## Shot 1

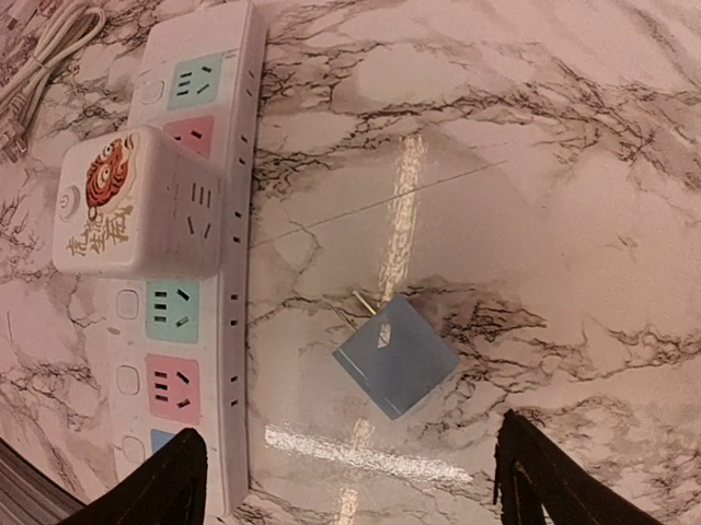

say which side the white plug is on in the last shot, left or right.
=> left
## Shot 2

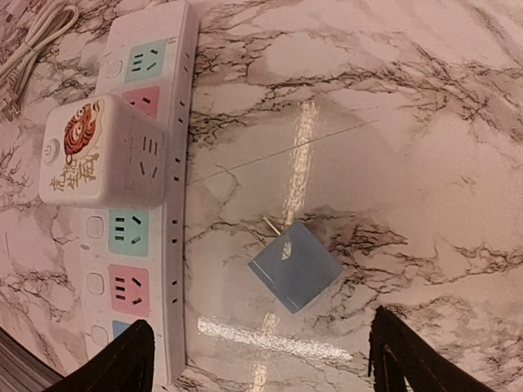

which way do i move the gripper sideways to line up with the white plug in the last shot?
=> left
